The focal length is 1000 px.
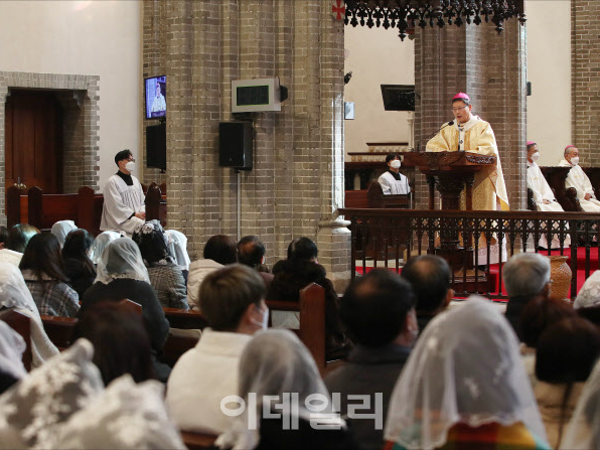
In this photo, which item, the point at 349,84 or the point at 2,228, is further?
the point at 349,84

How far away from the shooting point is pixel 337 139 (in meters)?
11.6

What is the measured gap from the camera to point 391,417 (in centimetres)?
298

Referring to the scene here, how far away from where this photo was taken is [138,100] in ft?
61.5

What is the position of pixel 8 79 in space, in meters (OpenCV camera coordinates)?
(-4.99, -2.50, 17.16)

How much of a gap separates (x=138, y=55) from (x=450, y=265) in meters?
10.0

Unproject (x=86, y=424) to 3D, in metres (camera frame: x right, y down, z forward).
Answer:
(-0.50, 0.47, 2.35)

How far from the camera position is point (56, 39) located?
58.0 feet

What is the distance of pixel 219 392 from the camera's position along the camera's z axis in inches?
148

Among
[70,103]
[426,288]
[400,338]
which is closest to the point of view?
[400,338]

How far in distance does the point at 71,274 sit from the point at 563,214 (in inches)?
183

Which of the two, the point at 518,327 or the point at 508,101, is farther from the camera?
the point at 508,101

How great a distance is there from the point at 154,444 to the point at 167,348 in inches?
165

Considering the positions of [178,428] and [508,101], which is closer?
[178,428]

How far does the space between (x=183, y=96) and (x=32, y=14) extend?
7.16 metres

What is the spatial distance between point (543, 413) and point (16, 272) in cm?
335

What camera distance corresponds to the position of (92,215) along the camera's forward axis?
47.8 ft

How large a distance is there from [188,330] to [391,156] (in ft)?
32.5

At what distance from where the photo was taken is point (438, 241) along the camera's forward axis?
12131 mm

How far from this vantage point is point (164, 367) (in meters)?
5.79

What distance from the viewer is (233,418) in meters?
3.68

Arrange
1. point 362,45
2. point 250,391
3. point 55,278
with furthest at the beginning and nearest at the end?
1. point 362,45
2. point 55,278
3. point 250,391

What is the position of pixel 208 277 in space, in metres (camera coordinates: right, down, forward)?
(-0.37, 0.21, 4.02)
